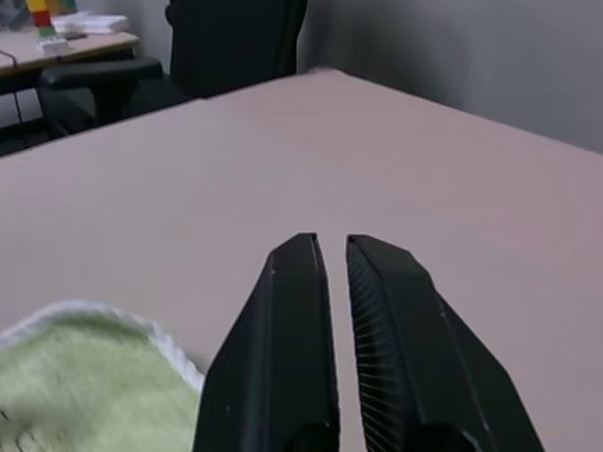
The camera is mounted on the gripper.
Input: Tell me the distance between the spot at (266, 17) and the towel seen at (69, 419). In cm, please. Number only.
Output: 75.9
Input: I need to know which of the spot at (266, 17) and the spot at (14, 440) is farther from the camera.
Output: spot at (266, 17)
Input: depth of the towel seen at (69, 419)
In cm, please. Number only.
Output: 25.0
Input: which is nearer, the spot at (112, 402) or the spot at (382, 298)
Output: spot at (382, 298)
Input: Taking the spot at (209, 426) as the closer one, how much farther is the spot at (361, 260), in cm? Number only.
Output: 2.6
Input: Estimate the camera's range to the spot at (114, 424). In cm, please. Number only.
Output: 25.1
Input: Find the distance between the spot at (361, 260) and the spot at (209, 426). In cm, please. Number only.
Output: 3.6
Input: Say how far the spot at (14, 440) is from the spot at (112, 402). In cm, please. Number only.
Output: 4.4
